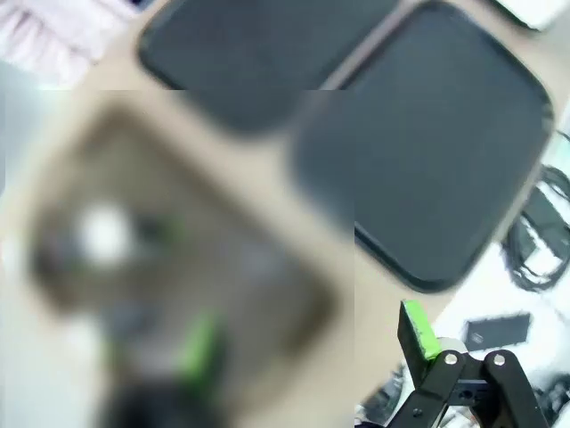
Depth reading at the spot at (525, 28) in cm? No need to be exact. 33
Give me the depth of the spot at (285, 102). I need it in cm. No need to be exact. 36
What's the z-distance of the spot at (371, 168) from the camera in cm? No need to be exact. 35
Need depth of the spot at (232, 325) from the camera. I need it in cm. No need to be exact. 36
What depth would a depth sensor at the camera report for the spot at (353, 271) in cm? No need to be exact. 35
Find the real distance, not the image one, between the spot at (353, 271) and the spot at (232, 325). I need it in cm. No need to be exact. 15
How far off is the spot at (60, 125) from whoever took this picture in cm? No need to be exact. 39
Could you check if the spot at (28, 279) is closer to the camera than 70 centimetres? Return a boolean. true
